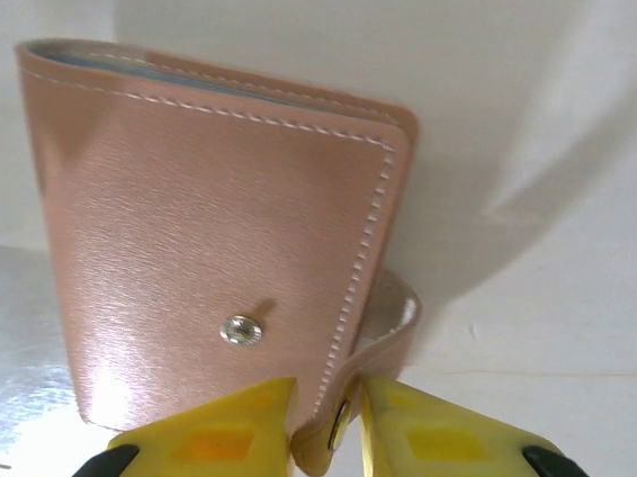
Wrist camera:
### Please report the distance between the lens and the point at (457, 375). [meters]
0.123

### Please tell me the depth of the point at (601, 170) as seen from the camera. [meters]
0.090

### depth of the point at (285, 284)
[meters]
0.095

